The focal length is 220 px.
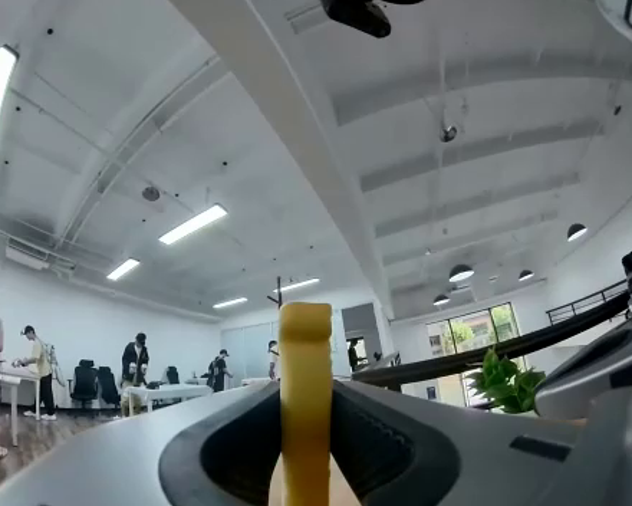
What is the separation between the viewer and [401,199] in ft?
13.36

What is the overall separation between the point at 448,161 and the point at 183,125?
3979mm

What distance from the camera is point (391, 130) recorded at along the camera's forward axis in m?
2.91

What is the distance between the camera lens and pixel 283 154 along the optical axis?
3.01 metres

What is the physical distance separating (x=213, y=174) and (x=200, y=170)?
0.660 ft

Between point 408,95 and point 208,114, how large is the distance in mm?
2384

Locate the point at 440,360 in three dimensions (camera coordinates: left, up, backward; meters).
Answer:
(-0.529, -0.435, -0.779)

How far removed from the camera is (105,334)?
3719mm

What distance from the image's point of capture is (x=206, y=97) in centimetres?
202.5

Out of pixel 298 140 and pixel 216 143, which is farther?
pixel 216 143

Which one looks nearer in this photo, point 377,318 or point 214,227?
point 214,227

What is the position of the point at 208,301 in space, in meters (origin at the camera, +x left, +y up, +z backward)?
(3.417, -1.491, -6.335)

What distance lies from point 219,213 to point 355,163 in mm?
2223

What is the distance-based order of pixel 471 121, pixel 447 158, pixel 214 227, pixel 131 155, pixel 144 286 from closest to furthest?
pixel 131 155 < pixel 471 121 < pixel 447 158 < pixel 214 227 < pixel 144 286

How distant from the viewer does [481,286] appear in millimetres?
6258

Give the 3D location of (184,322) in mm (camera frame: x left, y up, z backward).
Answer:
(4183, -2150, -5975)

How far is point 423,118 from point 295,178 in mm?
2111

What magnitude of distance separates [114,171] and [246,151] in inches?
75.66

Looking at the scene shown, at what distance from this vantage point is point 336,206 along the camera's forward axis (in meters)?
1.70

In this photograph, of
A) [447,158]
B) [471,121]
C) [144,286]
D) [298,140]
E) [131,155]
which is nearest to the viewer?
[298,140]

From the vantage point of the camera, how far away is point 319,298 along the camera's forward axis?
637.5cm

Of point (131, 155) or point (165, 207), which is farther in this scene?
point (165, 207)

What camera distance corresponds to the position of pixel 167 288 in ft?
17.25
